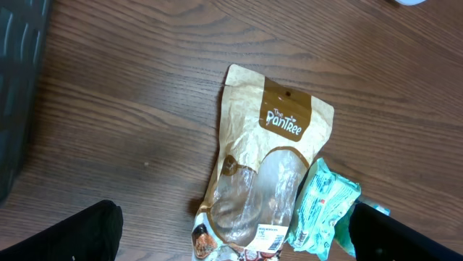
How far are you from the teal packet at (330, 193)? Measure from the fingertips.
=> About 240 millimetres
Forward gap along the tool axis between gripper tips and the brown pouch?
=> About 171 millimetres
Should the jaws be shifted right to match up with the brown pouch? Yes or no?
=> Yes
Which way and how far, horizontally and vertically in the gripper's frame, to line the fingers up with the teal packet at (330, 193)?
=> 124 millimetres to the right, then 129 millimetres down
